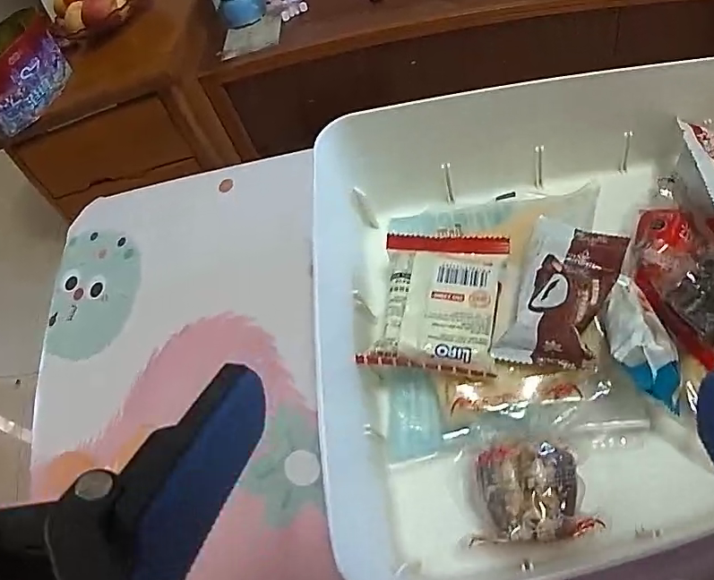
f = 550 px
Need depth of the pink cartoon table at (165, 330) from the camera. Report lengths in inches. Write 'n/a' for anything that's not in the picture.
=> about 14.5 inches
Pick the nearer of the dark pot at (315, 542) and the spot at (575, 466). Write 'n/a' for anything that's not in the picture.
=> n/a
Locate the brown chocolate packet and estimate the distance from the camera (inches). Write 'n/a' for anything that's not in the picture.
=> (559, 303), 9.9 inches
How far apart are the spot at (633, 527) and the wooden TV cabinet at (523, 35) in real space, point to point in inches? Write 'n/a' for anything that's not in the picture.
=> about 39.4 inches
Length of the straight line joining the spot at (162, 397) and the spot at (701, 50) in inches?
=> about 50.8 inches
